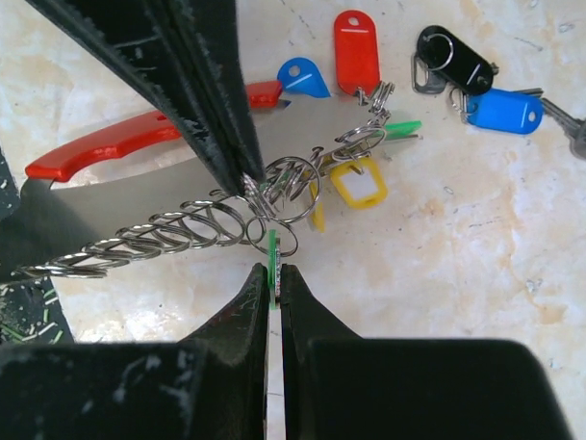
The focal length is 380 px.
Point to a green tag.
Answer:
(272, 249)

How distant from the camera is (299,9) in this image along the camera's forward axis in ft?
0.627

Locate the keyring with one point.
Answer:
(106, 145)

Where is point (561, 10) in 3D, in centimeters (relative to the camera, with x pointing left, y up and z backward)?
(-15.4, 12.1, -21.6)

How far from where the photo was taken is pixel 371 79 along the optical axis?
194mm

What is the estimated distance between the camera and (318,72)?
0.626ft

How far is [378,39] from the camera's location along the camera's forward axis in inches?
7.88

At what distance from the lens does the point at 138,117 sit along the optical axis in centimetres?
17.6

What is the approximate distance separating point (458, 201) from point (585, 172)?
88 mm

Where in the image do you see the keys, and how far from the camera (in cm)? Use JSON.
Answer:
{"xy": [501, 113], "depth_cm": 21.2}

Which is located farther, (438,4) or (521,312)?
(521,312)

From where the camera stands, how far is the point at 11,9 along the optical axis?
0.169 metres

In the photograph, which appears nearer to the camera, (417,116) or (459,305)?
(417,116)

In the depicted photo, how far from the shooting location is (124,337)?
198 millimetres

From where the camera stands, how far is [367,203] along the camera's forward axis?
20.6 cm

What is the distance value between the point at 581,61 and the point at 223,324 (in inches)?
10.25

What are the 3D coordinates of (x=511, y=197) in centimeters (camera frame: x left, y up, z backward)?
(-13.2, 1.3, -22.7)

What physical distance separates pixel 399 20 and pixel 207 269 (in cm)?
16.8

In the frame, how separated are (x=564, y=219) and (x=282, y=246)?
0.180m
